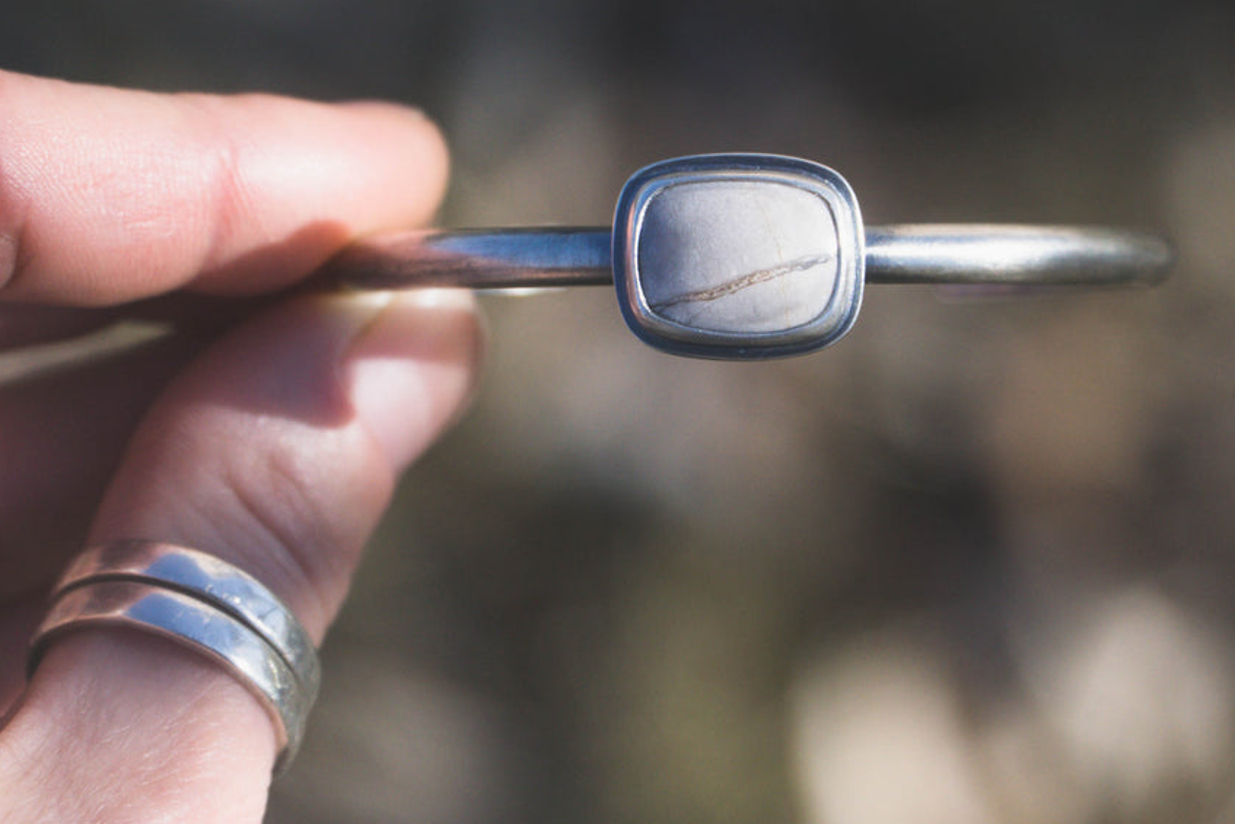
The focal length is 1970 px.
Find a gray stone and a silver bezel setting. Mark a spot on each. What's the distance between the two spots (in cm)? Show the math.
Gray stone: at (738, 257), depth ≈ 14.5 cm
Silver bezel setting: at (729, 175), depth ≈ 14.9 cm
Difference in the image plane ≈ 0.6 cm
Depth difference = 14.9 − 14.5 = 0.4 cm
Total distance = √(difference in the image plane² + depth difference²) = √(0.6² + 0.4²) = 0.7 cm
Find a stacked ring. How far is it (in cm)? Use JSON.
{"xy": [194, 620], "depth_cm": 14.5}
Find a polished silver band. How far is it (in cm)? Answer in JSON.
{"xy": [881, 254], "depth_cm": 14.9}
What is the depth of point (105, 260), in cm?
16.3
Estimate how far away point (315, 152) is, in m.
0.171
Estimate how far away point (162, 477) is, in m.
0.155
